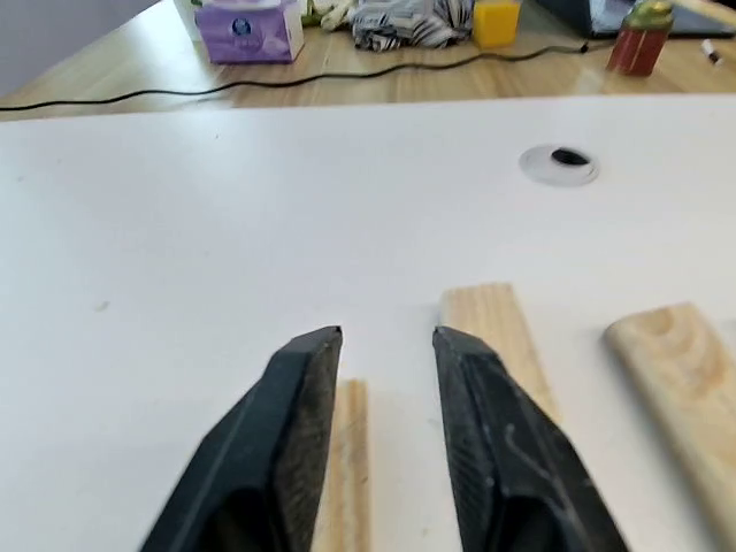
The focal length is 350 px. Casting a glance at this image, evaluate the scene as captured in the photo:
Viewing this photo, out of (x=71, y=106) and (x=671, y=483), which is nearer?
(x=671, y=483)

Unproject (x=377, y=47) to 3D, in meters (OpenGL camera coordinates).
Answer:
(-0.001, 0.360, -0.492)

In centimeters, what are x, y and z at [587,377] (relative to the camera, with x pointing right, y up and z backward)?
(9.8, -3.6, -16.5)

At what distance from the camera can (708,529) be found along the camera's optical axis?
0.12 metres

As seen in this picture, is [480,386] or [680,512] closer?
[480,386]

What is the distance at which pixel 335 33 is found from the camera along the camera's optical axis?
548mm

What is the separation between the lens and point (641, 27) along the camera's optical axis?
37.6 centimetres

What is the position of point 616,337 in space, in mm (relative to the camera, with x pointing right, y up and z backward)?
(111, -16, -163)

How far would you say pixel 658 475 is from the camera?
0.452 feet

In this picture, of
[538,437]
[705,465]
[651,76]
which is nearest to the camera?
[538,437]

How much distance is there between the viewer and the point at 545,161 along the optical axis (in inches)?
10.91

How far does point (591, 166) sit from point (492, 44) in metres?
0.34

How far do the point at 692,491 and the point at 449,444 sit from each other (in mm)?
126

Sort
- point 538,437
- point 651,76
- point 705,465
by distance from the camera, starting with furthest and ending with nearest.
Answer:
point 651,76 > point 705,465 > point 538,437

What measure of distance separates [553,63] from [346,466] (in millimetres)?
526

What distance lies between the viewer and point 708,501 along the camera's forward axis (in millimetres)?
119

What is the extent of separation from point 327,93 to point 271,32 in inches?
5.46

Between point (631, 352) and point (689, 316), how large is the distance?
0.03 m

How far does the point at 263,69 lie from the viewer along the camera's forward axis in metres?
0.47

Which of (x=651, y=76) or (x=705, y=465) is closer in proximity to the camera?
(x=705, y=465)

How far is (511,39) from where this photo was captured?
0.49 metres

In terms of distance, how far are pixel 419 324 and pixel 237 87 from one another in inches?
16.40

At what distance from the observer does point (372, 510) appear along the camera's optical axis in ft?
0.43
